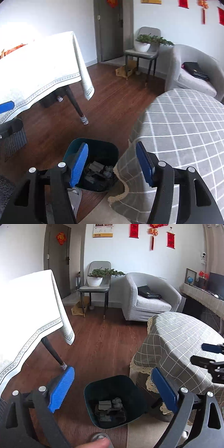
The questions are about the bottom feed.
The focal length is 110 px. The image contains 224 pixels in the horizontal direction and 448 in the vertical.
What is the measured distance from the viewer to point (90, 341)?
109.3 centimetres

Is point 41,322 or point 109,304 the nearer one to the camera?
point 41,322

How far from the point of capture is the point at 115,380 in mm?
480

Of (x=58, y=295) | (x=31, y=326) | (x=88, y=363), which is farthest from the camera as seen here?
(x=88, y=363)

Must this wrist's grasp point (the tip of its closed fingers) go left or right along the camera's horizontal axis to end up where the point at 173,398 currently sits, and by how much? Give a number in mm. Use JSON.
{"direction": "right", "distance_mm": 50}

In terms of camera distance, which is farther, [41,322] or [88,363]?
[88,363]

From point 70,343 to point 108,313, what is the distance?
3.768ft

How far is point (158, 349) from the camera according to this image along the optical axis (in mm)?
342

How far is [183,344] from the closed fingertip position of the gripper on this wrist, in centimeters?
28.5

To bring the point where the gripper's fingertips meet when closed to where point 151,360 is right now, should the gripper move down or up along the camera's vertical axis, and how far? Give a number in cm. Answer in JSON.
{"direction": "down", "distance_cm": 5.9}

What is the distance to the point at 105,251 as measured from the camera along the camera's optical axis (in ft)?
4.241

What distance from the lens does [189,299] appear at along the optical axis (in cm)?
131.5

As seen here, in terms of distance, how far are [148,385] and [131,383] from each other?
0.473 ft

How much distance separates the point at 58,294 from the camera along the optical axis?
0.439 metres

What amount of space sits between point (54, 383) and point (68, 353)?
3.064 ft

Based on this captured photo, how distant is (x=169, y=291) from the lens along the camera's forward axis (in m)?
1.178

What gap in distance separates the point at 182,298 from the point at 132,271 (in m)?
0.938

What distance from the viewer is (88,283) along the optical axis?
135.5 centimetres

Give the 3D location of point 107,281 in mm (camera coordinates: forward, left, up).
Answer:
(1476, 76, 828)

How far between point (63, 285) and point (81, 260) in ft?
3.621

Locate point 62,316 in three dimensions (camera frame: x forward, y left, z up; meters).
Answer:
(0.494, 0.253, 0.097)

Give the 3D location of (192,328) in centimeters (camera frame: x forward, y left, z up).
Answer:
(38.8, -37.4, 3.6)

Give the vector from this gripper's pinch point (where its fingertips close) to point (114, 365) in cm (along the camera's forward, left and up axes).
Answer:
(72.8, -2.0, -20.9)

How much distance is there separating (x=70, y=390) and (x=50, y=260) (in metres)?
2.355

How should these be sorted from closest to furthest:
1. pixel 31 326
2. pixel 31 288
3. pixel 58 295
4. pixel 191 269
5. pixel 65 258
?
pixel 31 288 < pixel 31 326 < pixel 58 295 < pixel 191 269 < pixel 65 258

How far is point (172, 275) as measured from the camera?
137.3 cm

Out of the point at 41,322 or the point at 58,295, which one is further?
the point at 58,295
